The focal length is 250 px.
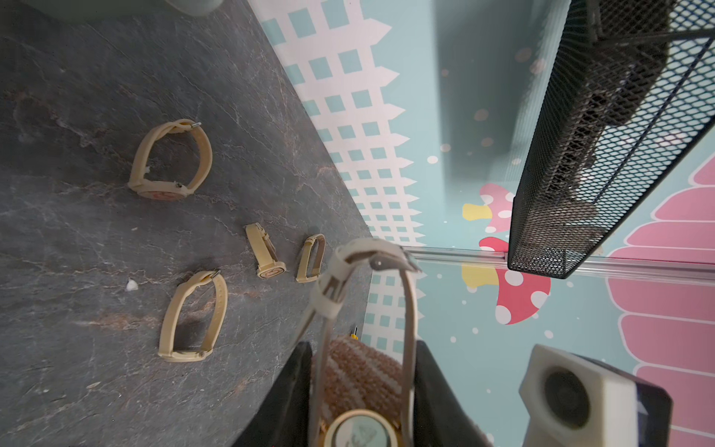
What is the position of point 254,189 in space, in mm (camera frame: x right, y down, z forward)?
(-134, -33, 314)

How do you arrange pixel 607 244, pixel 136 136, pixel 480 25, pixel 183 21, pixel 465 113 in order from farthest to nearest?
pixel 607 244
pixel 465 113
pixel 480 25
pixel 183 21
pixel 136 136

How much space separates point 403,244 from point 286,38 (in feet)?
2.10

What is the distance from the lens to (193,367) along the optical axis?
24.5 cm

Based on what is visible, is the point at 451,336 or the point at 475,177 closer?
the point at 475,177

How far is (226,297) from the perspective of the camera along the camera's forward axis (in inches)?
10.16

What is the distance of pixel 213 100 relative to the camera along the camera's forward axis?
260mm

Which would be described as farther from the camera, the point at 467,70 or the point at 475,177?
the point at 475,177

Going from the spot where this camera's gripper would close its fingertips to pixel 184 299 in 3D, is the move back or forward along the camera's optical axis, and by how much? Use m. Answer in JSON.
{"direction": "forward", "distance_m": 0.122}

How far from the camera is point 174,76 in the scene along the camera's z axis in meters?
0.22

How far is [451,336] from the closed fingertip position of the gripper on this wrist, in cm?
71.4

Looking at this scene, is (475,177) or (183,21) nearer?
(183,21)

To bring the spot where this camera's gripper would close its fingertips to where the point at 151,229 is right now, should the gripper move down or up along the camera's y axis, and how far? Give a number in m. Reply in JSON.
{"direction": "up", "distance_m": 0.041}

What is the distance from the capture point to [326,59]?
15.02 inches

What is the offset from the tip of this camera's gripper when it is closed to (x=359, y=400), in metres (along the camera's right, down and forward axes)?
(0.000, -0.004, -0.028)

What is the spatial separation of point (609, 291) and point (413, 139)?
0.65 m

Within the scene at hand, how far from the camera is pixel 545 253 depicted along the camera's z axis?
1.223ft

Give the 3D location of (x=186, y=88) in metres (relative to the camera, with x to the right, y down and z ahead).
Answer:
(-0.163, -0.113, 0.233)

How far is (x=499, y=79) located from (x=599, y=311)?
637 millimetres

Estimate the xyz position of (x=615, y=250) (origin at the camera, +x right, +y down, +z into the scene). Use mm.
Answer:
(644, 80, 631)

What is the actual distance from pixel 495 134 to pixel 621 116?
256 millimetres

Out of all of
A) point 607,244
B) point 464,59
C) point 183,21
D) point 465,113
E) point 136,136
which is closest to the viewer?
point 136,136

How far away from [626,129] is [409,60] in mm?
261

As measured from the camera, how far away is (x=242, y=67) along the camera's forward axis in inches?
11.55

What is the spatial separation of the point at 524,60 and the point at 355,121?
0.873 feet

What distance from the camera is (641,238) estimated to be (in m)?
0.57

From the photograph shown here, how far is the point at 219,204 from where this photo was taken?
268 millimetres
